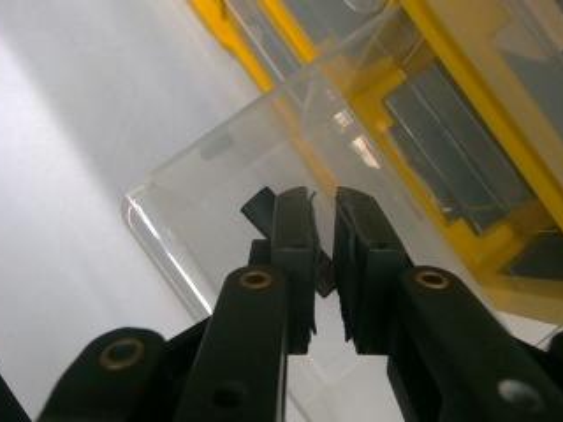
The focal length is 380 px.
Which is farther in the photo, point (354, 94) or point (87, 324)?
point (87, 324)

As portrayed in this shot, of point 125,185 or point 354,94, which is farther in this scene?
point 125,185

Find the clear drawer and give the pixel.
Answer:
(183, 185)

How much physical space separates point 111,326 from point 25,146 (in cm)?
15.7

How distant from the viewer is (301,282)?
0.083m

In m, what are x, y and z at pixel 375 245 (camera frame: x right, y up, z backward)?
(0.020, -0.007, -0.080)

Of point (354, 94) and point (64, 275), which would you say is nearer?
point (354, 94)

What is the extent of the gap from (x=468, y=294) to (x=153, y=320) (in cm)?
27.8

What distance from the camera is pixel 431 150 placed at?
0.203m

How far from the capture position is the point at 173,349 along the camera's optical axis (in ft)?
0.215

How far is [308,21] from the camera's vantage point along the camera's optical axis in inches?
7.75

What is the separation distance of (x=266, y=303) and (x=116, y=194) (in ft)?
0.900

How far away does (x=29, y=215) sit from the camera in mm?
301

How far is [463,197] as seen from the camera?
0.203 m

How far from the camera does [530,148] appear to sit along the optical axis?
111 mm

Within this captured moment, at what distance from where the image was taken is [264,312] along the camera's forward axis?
6.6 centimetres

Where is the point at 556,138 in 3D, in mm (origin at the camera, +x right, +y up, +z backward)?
(81, 21, -110)

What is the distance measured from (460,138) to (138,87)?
25.1cm
